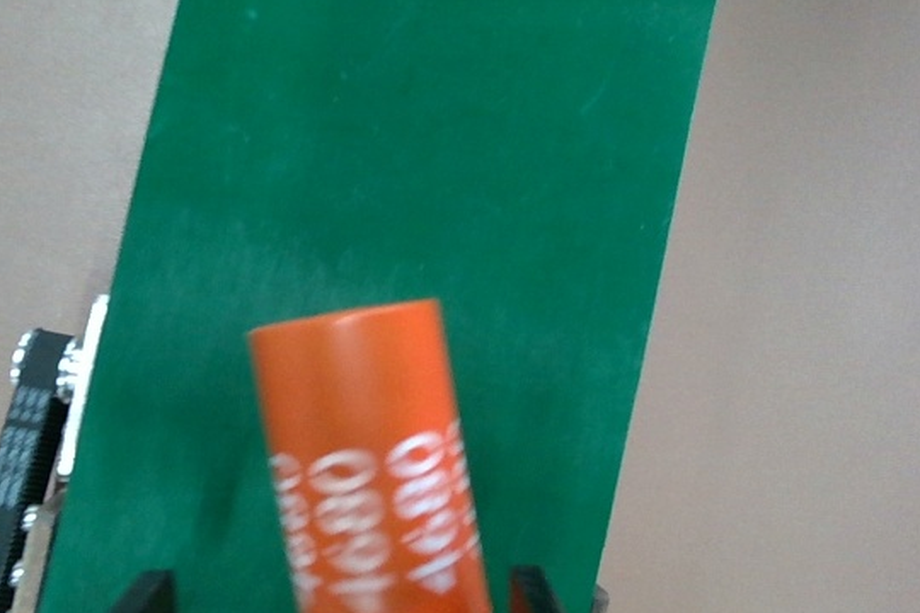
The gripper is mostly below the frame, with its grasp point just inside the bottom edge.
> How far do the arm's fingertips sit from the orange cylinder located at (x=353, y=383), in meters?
0.070
